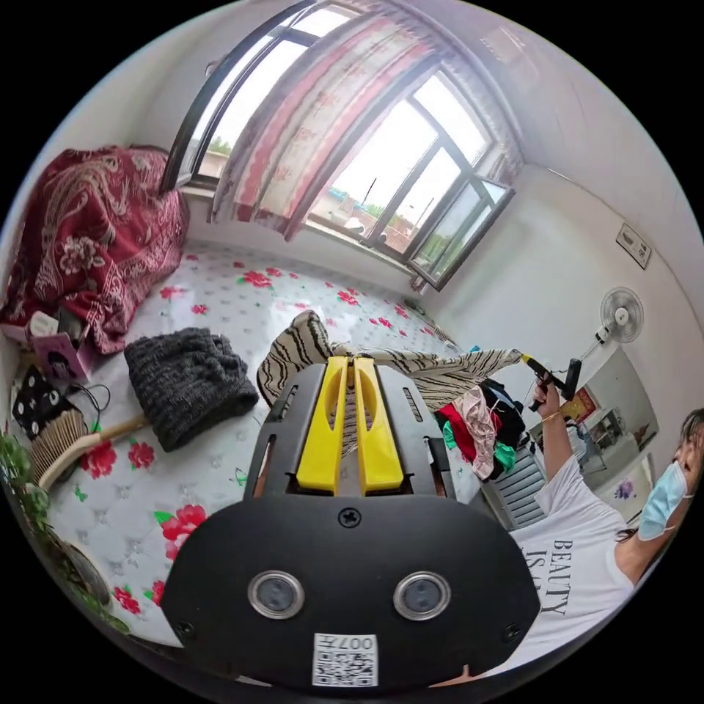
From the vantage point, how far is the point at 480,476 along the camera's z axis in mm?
971

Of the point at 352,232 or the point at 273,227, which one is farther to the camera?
the point at 352,232

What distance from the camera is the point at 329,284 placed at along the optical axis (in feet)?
6.02

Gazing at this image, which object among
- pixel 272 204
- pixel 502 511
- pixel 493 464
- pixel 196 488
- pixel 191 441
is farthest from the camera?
pixel 502 511

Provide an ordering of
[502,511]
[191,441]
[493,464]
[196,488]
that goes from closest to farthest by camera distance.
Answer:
[196,488] → [191,441] → [493,464] → [502,511]

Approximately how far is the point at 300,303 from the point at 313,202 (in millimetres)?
827

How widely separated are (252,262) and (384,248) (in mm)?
1553

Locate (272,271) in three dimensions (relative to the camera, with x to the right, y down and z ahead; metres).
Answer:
(-0.647, -0.681, 1.475)

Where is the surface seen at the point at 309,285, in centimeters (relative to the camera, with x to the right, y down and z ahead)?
(-36.7, -59.8, 162.1)

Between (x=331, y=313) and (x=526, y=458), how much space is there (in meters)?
2.46

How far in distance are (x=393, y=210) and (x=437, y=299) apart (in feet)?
4.29

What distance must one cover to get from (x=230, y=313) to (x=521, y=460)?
289.0 centimetres

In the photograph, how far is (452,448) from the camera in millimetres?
1073

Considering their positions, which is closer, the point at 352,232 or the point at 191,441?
the point at 191,441

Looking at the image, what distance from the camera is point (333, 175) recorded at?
118.1 centimetres

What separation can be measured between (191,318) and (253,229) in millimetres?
1044

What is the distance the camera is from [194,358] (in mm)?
526

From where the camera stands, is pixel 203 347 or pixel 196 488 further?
pixel 203 347

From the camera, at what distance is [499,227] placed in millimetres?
1787

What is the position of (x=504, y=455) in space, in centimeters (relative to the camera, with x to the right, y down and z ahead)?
(94.9, 61.3, 101.1)

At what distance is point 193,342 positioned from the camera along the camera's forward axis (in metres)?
0.54

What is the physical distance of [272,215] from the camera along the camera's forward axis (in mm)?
1344

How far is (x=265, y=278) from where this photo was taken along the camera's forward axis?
4.488 ft
